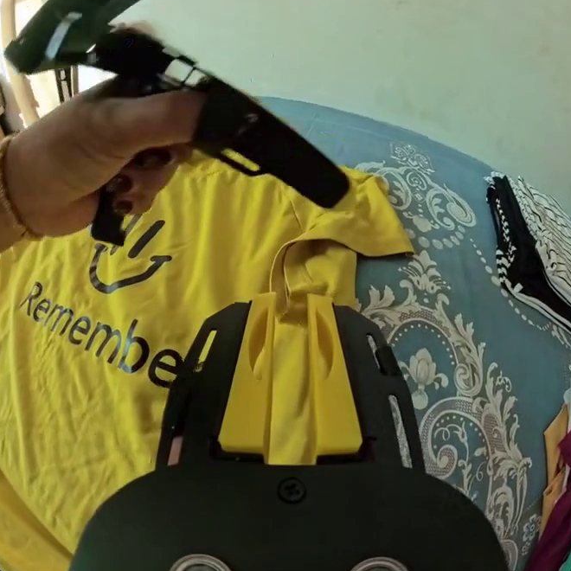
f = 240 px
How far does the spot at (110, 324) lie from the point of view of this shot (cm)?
Estimated at 26.9 cm.
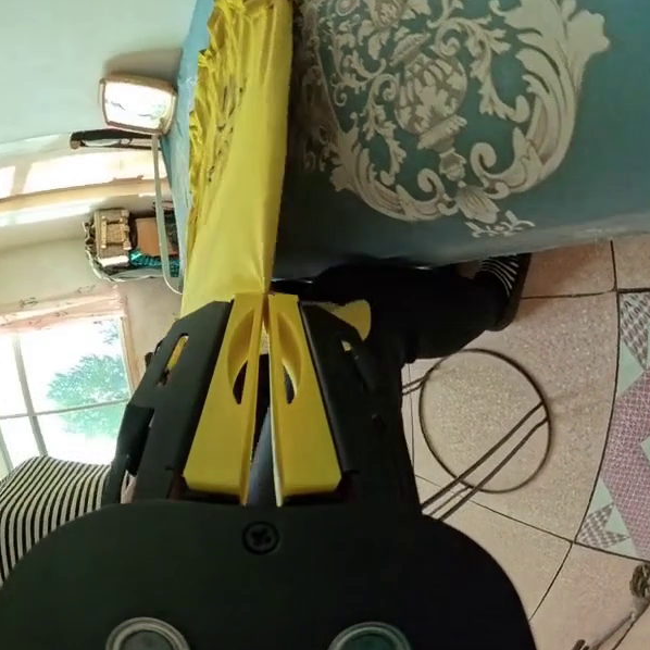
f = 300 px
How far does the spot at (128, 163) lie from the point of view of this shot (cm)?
Estimated at 203.3 cm.
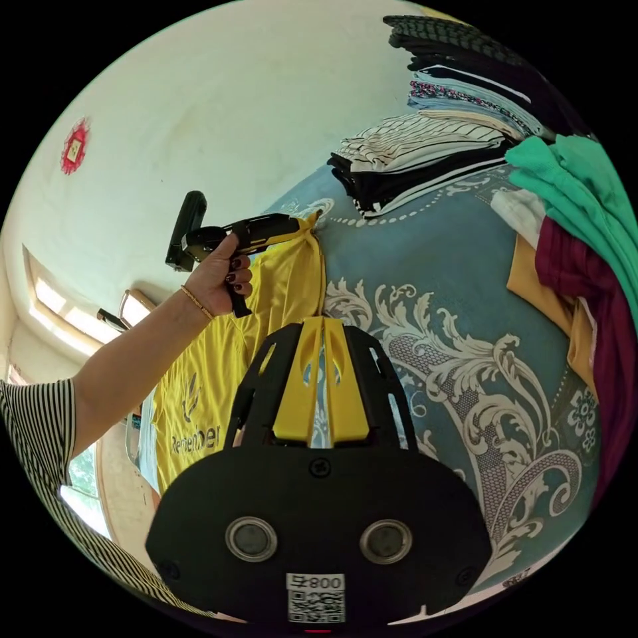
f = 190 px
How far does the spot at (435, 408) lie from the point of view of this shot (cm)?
Estimated at 14.4 cm.
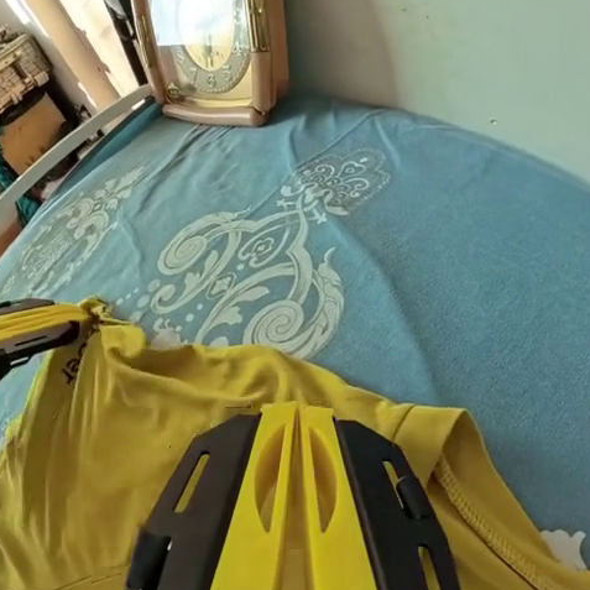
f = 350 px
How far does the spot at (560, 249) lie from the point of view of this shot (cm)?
Estimated at 30.8 cm.
